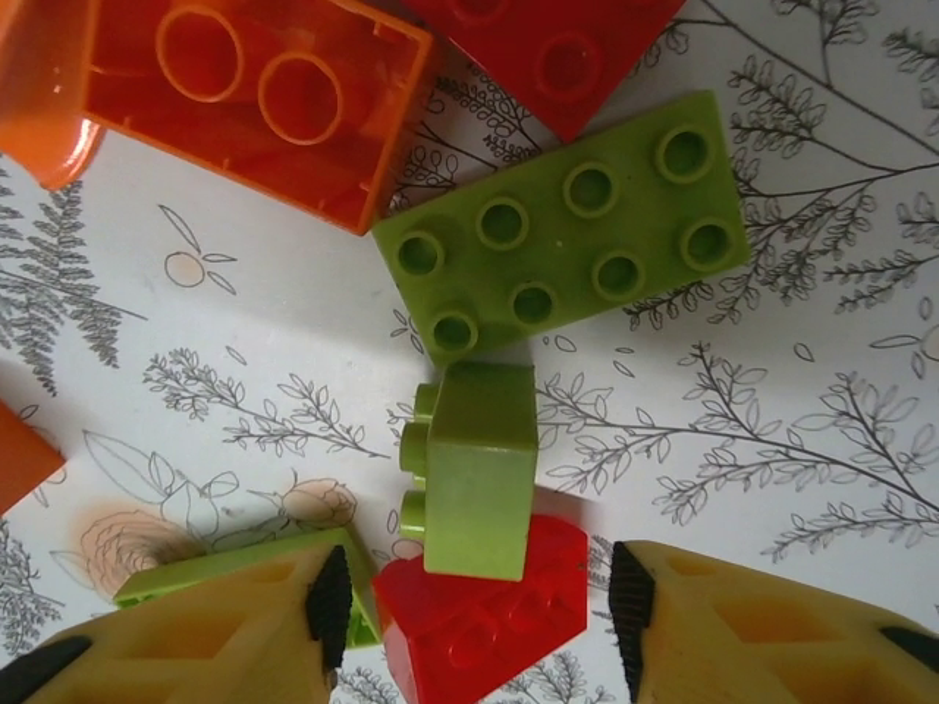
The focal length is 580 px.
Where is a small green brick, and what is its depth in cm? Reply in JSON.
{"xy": [473, 470], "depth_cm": 10.0}
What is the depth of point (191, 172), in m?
0.113
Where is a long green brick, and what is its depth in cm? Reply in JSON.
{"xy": [565, 220], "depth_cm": 10.1}
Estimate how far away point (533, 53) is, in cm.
8.4
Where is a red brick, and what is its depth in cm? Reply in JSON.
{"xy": [514, 634], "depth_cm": 13.4}
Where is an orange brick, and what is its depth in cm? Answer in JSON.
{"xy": [250, 88], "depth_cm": 8.7}
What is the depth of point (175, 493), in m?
0.147
